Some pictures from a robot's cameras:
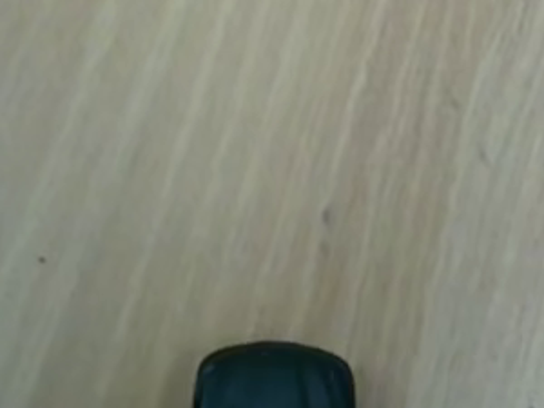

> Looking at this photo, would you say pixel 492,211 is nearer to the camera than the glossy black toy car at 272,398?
No
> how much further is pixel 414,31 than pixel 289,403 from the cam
4.5 cm
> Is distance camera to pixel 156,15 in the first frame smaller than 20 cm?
Yes
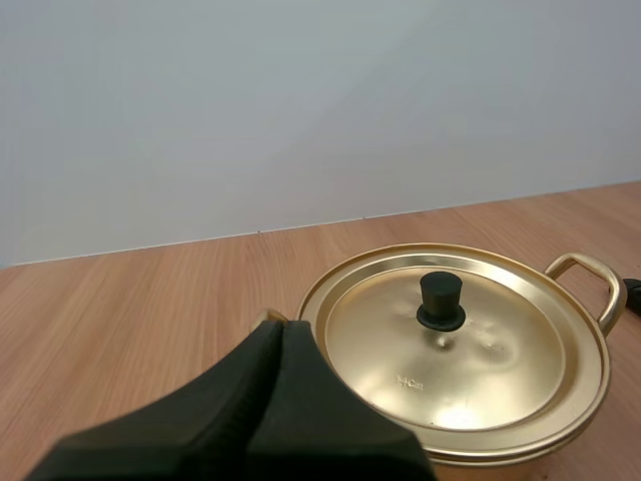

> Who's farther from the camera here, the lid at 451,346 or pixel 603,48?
Pixel 603,48
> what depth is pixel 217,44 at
38.7 cm
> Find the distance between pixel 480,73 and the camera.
44.4 cm
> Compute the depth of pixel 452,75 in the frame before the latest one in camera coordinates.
14.8 cm
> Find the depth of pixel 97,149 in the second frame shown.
41.8 cm
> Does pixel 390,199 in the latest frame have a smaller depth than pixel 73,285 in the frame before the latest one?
No
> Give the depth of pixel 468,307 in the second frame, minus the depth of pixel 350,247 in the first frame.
9.6 cm
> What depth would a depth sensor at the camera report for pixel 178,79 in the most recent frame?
39.7 cm
